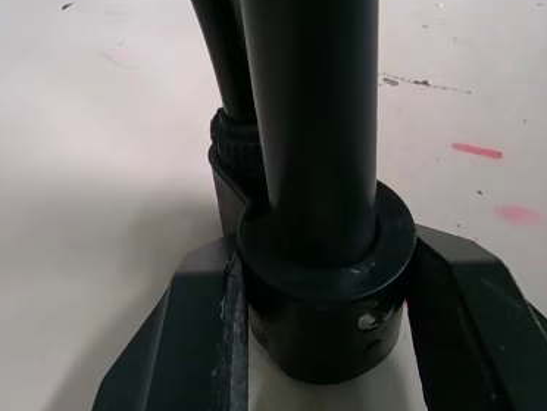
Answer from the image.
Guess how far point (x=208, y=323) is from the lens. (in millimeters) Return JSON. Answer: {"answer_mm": 68}
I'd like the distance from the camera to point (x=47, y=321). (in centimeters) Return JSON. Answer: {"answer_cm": 10.5}
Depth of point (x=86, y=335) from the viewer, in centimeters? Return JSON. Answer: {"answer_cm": 10.3}
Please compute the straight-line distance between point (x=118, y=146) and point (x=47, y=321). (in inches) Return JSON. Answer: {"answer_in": 1.7}
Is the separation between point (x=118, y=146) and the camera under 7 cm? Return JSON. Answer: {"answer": false}
